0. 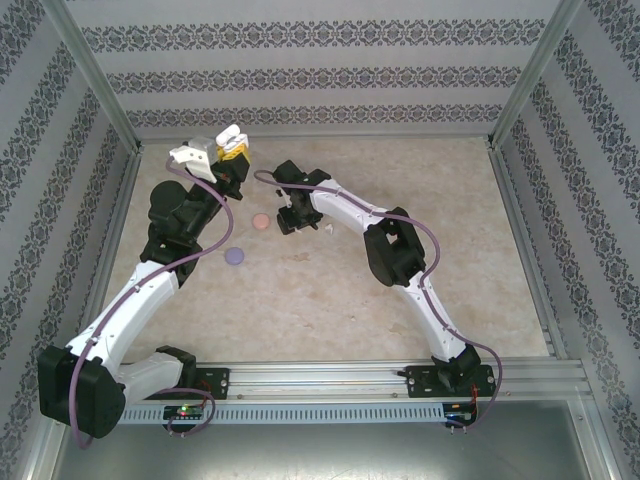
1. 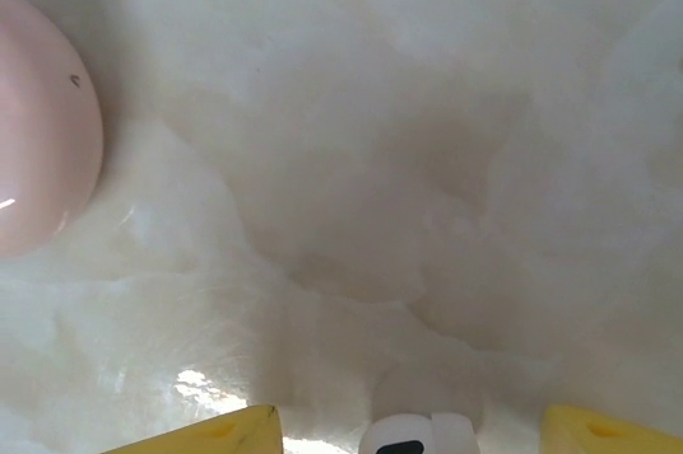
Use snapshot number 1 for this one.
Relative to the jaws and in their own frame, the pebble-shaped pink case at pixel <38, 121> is 5.9 centimetres to the left, 5.5 centimetres up and 1.1 centimetres forward.
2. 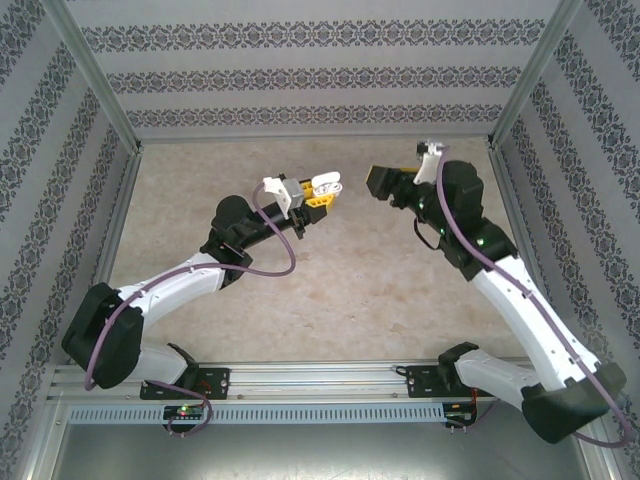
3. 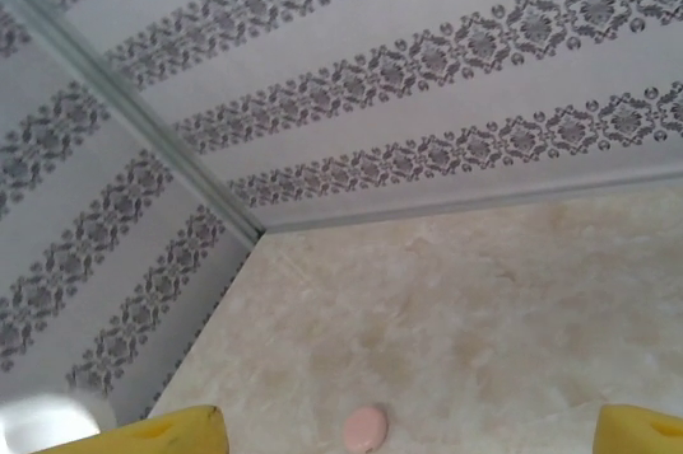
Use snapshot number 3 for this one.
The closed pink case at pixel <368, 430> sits 44.1 centimetres from the gripper's fingertips.
